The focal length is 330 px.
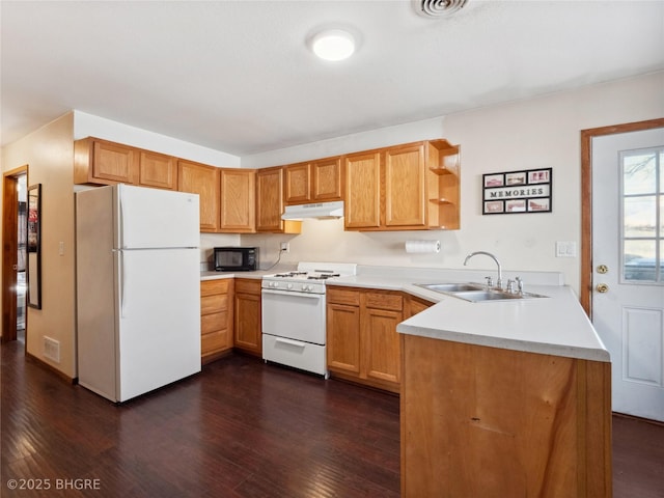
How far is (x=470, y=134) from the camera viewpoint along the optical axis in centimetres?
281

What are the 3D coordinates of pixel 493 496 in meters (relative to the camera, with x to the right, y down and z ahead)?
(0.55, 0.84, 1.10)

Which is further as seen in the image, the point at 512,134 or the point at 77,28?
the point at 512,134

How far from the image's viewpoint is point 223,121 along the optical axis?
3072 millimetres

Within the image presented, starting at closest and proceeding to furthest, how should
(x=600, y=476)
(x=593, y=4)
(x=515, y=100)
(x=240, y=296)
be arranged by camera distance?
(x=600, y=476), (x=593, y=4), (x=515, y=100), (x=240, y=296)

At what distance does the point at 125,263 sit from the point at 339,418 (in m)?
1.93

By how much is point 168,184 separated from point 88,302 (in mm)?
1286

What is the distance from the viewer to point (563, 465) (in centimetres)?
102

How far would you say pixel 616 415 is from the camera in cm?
228

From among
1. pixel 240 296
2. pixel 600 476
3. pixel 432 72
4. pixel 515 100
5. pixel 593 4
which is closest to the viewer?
pixel 600 476

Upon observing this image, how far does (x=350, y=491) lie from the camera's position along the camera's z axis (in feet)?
5.24

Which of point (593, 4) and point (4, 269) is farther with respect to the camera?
point (4, 269)

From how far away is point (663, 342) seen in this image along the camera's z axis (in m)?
2.14

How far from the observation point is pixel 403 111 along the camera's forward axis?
112 inches

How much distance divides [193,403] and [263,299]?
1.09 m

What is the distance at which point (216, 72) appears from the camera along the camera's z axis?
2.16 metres

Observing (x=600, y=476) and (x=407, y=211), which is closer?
(x=600, y=476)

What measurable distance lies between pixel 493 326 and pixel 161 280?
97.2 inches

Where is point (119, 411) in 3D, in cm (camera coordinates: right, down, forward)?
(-153, 117, 234)

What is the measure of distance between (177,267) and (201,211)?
968 mm

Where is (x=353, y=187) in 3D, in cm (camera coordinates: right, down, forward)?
(20, -59, 309)

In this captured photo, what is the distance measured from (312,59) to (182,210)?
165 centimetres

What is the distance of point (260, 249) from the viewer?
13.8 ft
